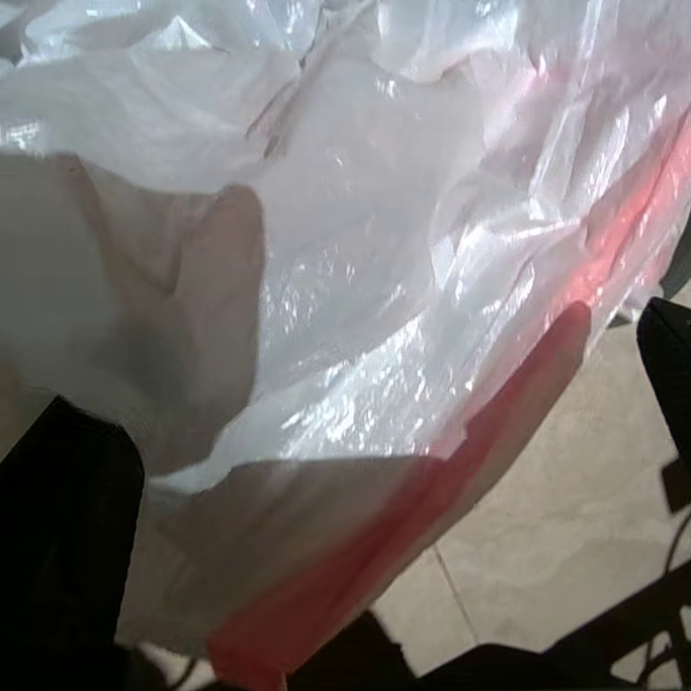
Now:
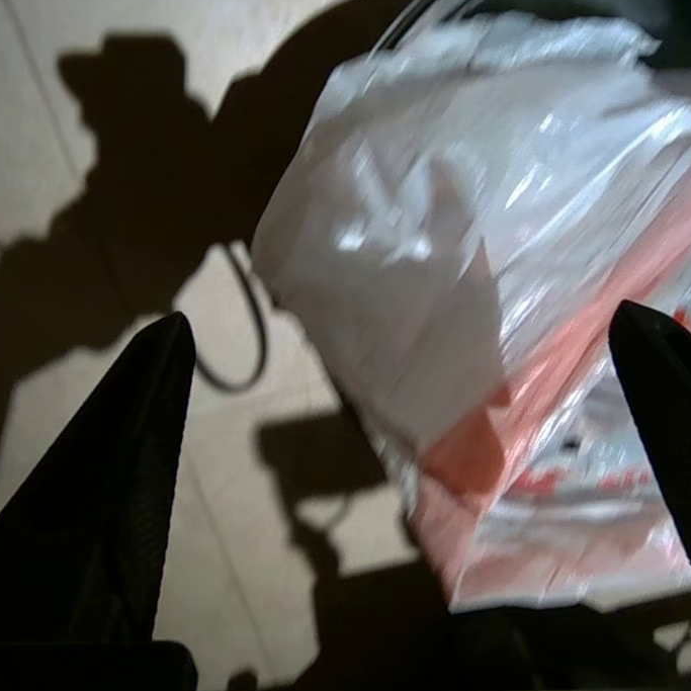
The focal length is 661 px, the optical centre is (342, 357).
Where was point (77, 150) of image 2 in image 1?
out of view
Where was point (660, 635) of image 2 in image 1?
[618, 668]
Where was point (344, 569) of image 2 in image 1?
out of view
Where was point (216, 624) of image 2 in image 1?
out of view
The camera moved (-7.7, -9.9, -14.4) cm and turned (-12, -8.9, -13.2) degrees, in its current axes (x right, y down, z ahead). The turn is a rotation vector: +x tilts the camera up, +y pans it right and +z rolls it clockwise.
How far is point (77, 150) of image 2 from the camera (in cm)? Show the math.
In image 1: out of view, so can't triangulate
Estimated depth ≈ 47.2 cm
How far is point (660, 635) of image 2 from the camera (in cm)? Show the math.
In image 1: (618, 668)
Lens distortion: small
Without the rotation = (618, 668) rotated by (12, 8.9, 13.2) degrees = (653, 592)
Disparity in y = 592 - 635 = -43 px
Pixels from centre = 592 - 357 = 235 px
Depth = (focal length * move down - pixels from centre * move ahead) / disparity = (661 * (-9.9) - 235 * (-14.4)) / (-43) = (-6543.9 - (-3384)) / (-43) = -3159.9 / (-43) = 73.5 cm
